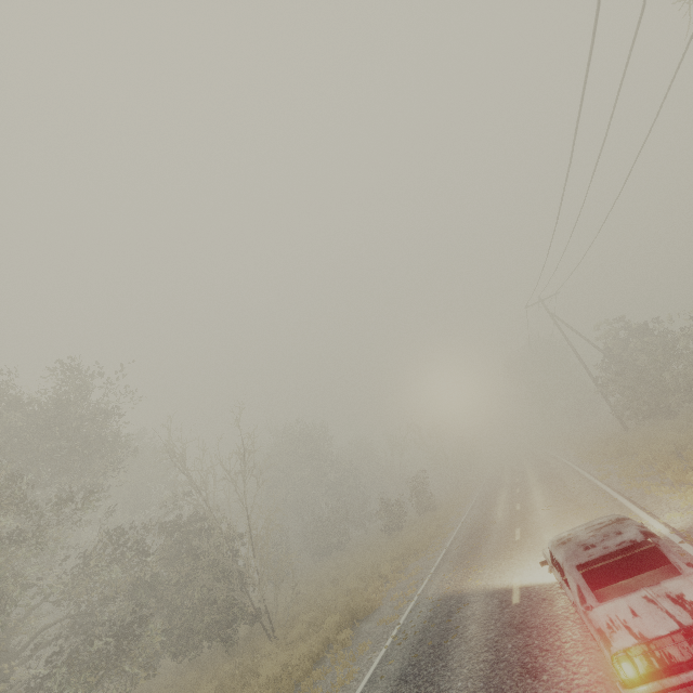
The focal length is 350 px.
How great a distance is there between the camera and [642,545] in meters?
6.16

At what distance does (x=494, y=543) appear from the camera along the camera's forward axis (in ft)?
42.9

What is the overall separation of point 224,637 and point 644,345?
28227mm

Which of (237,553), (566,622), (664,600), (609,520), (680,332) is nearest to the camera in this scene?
(664,600)

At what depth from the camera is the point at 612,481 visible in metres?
15.1

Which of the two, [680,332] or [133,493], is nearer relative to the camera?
[680,332]

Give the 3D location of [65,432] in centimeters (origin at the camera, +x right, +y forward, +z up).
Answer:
(-1239, 1527, -379)

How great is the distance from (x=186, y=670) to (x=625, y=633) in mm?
18617

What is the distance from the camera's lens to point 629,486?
12.8 meters

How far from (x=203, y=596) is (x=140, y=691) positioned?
455 cm

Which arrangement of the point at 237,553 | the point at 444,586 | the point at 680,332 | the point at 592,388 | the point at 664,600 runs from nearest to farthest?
the point at 664,600, the point at 444,586, the point at 237,553, the point at 680,332, the point at 592,388

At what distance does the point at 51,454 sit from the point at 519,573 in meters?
18.4

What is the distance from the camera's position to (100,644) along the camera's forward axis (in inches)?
500

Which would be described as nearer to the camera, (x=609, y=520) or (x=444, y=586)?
(x=609, y=520)

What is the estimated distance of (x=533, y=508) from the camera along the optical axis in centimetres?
1551

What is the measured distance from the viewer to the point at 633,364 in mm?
23938

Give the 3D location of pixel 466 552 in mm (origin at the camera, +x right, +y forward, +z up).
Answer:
(4718, 13664, -8134)

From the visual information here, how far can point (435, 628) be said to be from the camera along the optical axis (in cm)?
849

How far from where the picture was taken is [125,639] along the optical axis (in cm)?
1303

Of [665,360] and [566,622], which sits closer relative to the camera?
[566,622]

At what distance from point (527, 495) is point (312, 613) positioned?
489 inches

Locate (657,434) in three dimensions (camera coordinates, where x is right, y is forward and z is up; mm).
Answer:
(16930, 18844, -4799)
